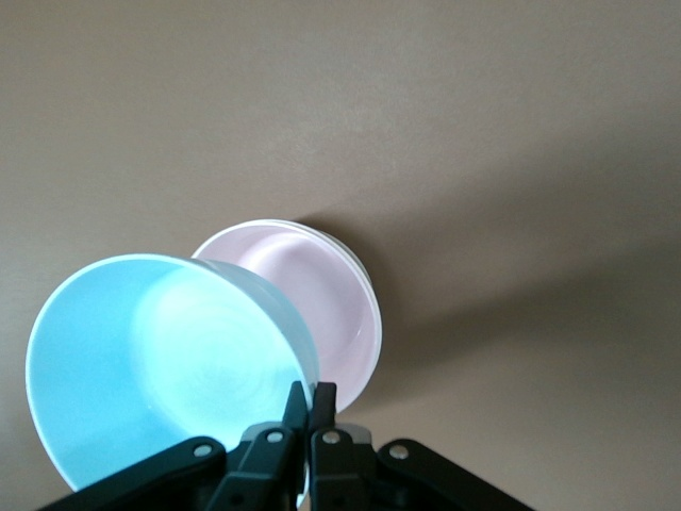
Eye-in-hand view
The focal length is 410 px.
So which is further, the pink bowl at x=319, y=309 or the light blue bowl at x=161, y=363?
Farther: the pink bowl
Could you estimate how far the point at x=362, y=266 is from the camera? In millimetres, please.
I'd estimate 251 millimetres.
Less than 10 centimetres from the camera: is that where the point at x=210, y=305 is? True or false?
false
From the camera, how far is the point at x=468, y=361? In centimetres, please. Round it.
I'd say 25 centimetres.
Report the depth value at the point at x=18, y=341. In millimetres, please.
About 342 millimetres.
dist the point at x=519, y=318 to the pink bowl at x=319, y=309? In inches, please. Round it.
I'd say 5 inches.
